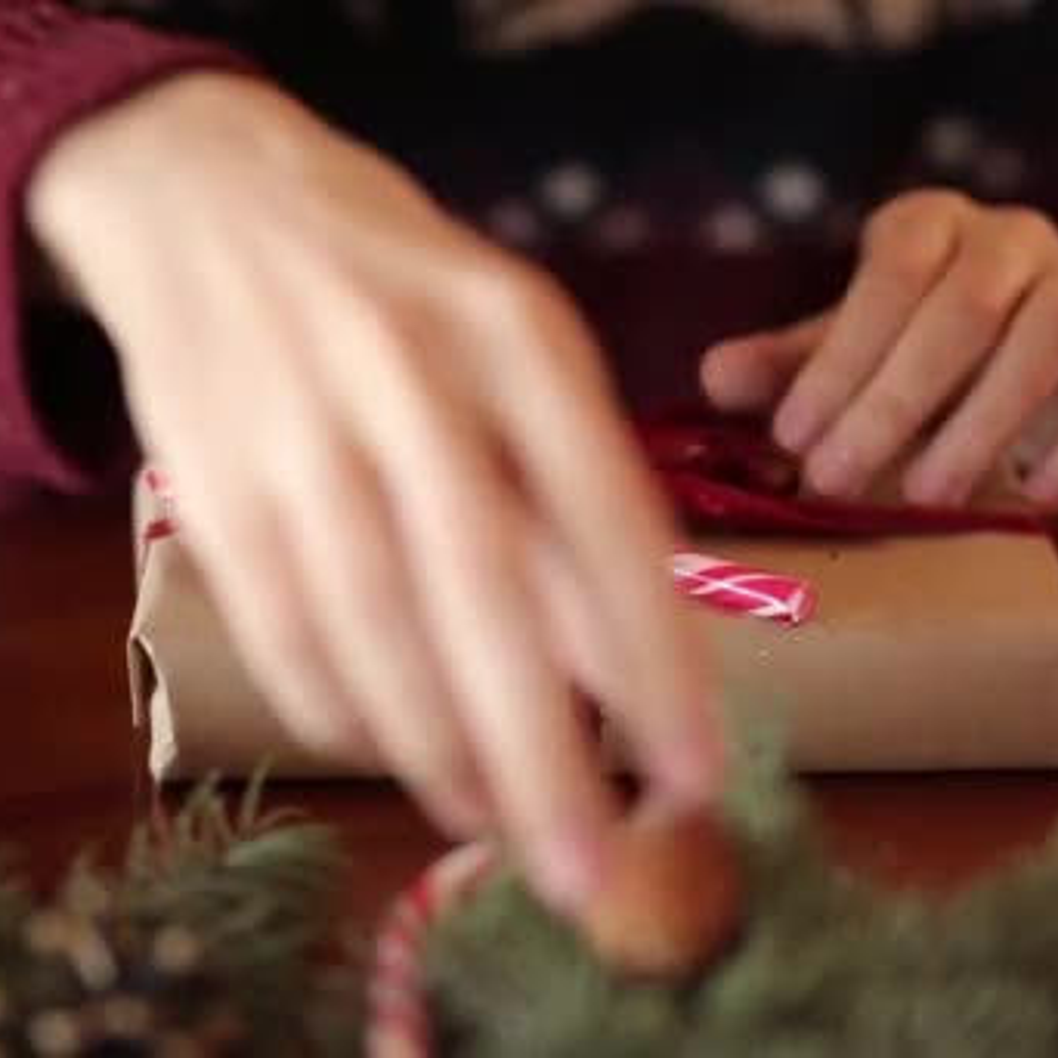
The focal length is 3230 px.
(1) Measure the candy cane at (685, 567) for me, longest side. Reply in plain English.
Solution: Somewhere around 13.6 centimeters.
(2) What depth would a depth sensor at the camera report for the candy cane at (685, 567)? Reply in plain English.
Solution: Somewhere near 66.3 centimeters.
